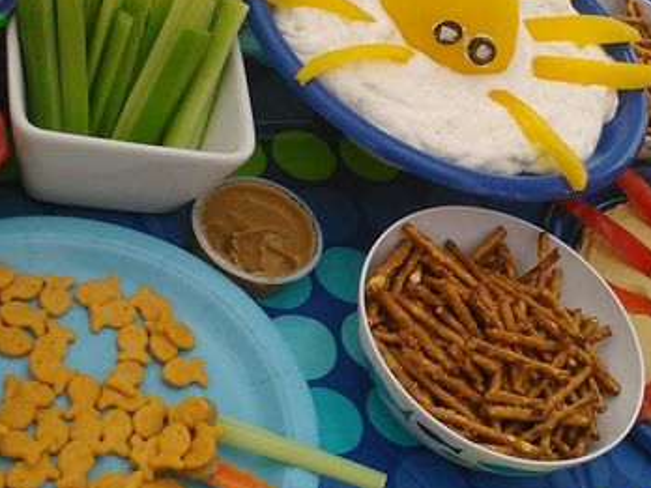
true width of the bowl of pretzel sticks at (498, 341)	159 millimetres
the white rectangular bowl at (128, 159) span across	113 millimetres
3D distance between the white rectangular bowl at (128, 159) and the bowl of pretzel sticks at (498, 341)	206 millimetres
